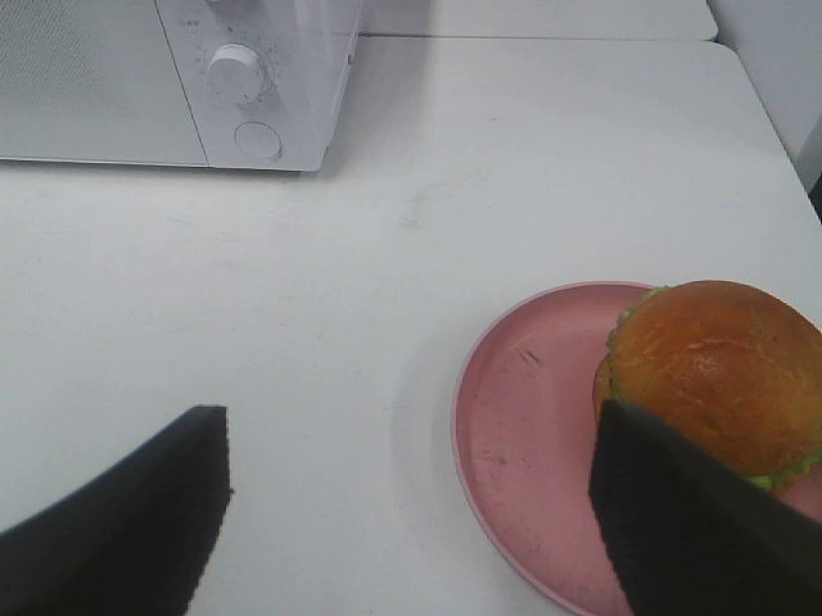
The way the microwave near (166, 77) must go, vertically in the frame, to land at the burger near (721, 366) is down.
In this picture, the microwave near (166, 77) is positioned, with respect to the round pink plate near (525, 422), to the left.
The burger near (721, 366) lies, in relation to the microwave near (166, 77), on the right side of it in the image.
